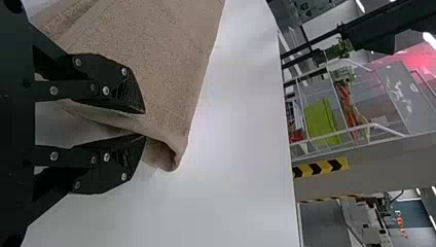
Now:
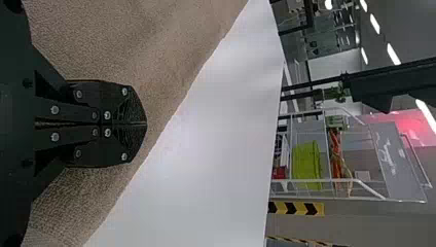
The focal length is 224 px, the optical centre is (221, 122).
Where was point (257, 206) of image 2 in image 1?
[280, 152]
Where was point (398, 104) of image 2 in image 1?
[402, 42]
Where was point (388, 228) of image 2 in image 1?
[415, 166]
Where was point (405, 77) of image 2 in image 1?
[404, 12]
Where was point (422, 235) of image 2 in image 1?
out of view
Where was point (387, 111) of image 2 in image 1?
[392, 52]
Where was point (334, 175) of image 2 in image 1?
[350, 124]
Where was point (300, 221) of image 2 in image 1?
[328, 179]
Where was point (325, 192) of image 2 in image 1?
[345, 145]
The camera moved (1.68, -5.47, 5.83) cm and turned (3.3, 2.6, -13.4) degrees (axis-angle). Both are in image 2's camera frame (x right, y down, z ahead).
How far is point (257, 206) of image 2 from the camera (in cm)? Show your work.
Same point in image 1: (280, 152)
Lens distortion: small
Corrected for the turn = (280, 152) rotated by (-3.3, -2.6, 13.4) degrees = (260, 177)
Parallax in y = 177 - 206 = -29 px
Pixels from centre = 177 - 122 = 55 px
Depth = (focal length * move down - pixels from centre * move ahead) / parallax = (224 * (-5.47) - 55 * 5.83) / (-29) = (-1225.28 - 320.65) / (-29) = -1545.93 / (-29) = 53.3 cm
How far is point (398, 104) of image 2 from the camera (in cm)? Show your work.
Same point in image 1: (402, 42)
Lens distortion: small
Corrected for the turn = (402, 42) rotated by (-3.3, -2.6, 13.4) degrees = (395, 99)
Parallax in y = 99 - 104 = -5 px, too small to triangulate
Estimated depth: about 582.2 cm
